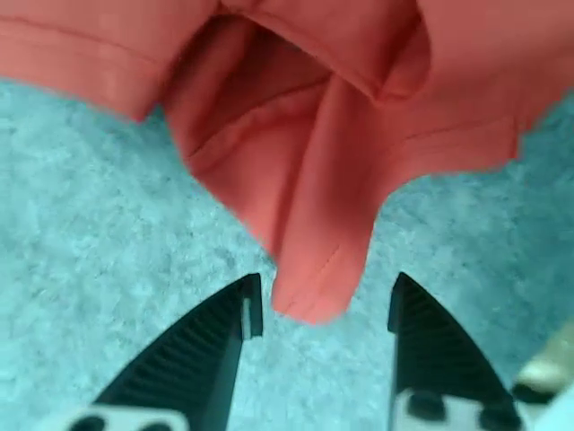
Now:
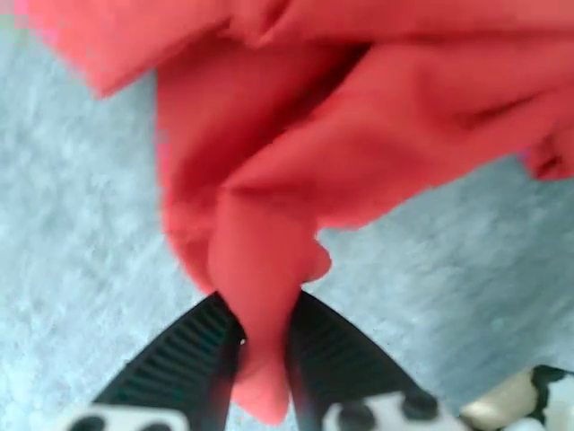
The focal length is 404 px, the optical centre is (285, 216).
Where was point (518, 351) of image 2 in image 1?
[552, 308]
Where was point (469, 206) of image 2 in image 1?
[449, 184]
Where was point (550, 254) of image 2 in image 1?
[550, 206]
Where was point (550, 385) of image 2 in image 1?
out of view
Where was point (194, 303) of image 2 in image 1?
hidden
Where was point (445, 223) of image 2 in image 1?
[430, 205]
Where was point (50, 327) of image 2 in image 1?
hidden
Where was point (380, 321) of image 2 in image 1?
hidden
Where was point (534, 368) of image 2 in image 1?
out of view
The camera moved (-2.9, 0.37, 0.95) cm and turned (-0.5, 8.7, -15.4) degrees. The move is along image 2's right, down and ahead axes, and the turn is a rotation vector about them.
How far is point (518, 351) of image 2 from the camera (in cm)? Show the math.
Match in image 1: (552, 308)
Lens distortion: small
Without the rotation = (552, 308) rotated by (0.5, -8.7, 15.4) degrees = (442, 352)
Disparity in x = 442 - 518 = -76 px
Pixels from centre = 442 - 285 = 157 px
Depth = (focal length * move right - pixels from centre * move ahead) / disparity = (404 * (-2.9) - 157 * 0.95) / (-76) = (-1171.6 - 149.15) / (-76) = -1320.75 / (-76) = 17.4 cm
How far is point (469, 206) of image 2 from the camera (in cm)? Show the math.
Match in image 1: (449, 184)
Lens distortion: small
Without the rotation = (449, 184) rotated by (0.5, -8.7, 15.4) degrees = (385, 217)
Disparity in x = 385 - 469 = -84 px
Pixels from centre = 385 - 285 = 100 px
Depth = (focal length * move right - pixels from centre * move ahead) / disparity = (404 * (-2.9) - 100 * 0.95) / (-84) = (-1171.6 - 95) / (-84) = -1266.6 / (-84) = 15.1 cm
